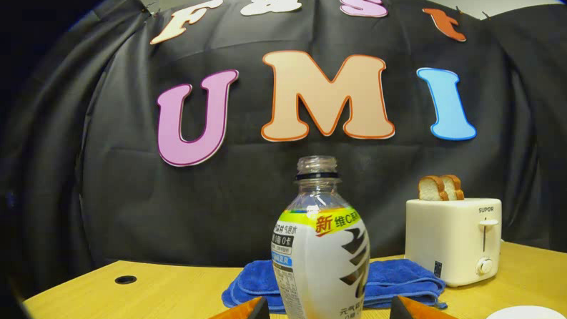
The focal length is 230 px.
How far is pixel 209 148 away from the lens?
25.00 inches

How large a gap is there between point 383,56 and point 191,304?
925mm

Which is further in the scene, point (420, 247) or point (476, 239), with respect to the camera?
point (420, 247)

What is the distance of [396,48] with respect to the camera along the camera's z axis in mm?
682

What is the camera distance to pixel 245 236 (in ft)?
1.895

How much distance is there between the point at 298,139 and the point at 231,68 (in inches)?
14.52

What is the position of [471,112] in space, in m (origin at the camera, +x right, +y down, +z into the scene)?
(0.628, -0.230, 0.593)

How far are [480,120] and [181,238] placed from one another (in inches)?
42.17

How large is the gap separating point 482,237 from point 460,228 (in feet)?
0.180

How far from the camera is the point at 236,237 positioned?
22.82 inches

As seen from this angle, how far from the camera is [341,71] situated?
0.637 m

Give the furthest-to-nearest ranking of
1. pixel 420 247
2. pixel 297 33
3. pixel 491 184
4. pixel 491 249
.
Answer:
pixel 297 33
pixel 491 184
pixel 420 247
pixel 491 249

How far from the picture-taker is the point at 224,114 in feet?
2.128

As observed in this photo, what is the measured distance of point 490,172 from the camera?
519 mm

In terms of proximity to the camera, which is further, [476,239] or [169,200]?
[169,200]

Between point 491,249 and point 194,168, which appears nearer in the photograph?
point 491,249

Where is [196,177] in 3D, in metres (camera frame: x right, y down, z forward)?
(-0.253, 0.046, 0.628)

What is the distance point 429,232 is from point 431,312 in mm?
316

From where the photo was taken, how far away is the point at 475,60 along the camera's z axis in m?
0.651

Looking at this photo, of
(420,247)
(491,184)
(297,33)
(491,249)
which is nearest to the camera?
(491,249)

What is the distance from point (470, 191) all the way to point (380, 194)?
0.312 m

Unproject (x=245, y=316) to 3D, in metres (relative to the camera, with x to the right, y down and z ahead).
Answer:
(-0.027, 0.097, 0.100)

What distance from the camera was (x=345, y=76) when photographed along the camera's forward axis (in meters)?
0.632
